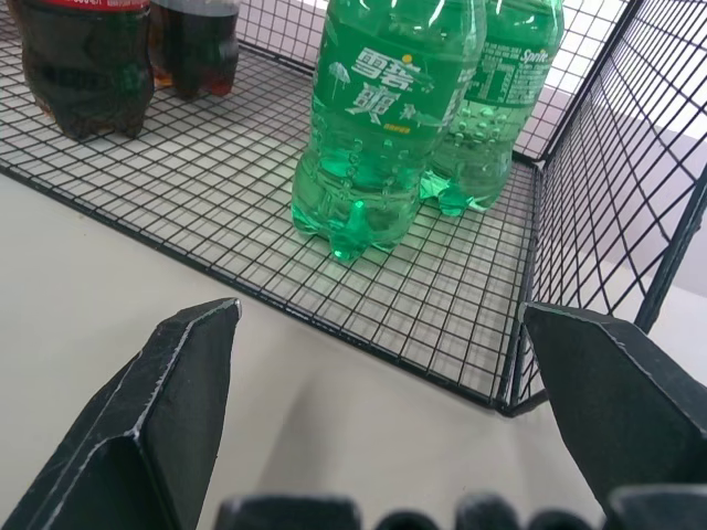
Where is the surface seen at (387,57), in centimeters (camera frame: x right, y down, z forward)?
(1.3, -7.5, 15.5)

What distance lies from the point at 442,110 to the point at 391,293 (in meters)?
0.087

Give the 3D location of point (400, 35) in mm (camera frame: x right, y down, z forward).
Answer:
(17, -82, 153)

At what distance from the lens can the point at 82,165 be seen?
0.226 m

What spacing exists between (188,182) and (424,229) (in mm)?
140

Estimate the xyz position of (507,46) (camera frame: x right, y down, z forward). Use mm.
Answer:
(77, -109, 213)

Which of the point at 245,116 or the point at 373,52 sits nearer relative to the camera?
the point at 373,52

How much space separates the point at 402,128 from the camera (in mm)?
175

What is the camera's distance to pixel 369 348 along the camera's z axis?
0.179 metres

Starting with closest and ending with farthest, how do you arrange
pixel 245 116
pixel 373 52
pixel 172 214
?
pixel 373 52 < pixel 172 214 < pixel 245 116

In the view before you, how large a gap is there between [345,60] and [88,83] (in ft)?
0.468

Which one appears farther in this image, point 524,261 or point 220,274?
point 524,261

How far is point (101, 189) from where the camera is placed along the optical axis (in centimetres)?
21.4

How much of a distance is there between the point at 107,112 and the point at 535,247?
26.2 cm

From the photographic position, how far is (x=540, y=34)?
212 millimetres

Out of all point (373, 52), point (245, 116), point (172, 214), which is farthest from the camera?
point (245, 116)

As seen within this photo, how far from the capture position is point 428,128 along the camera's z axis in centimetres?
17.9

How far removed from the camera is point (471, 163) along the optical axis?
26.0 centimetres

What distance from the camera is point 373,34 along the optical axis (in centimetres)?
15.4

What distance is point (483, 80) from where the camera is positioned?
0.225m

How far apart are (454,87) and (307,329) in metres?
0.114

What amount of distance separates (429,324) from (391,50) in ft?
0.382
